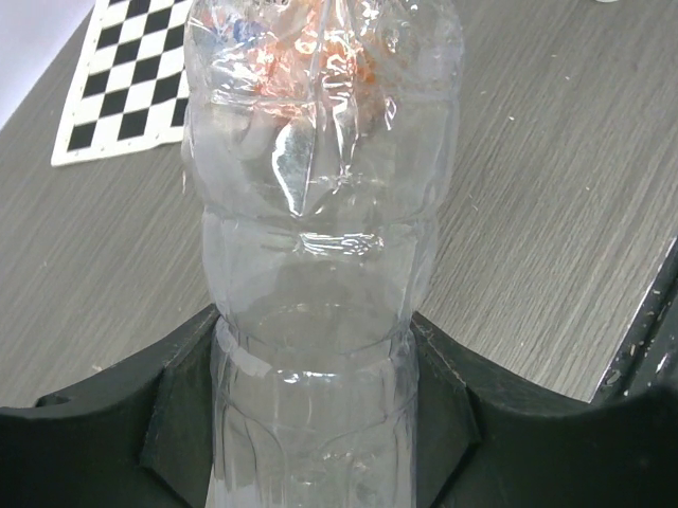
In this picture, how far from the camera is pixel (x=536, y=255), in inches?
About 12.2 inches
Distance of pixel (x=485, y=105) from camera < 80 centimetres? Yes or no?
Yes
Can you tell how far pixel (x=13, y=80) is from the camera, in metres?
About 0.578 metres
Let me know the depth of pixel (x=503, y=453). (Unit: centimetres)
About 6.2 centimetres
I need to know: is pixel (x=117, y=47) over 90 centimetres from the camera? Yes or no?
No
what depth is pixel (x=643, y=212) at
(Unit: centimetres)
About 29.9 centimetres
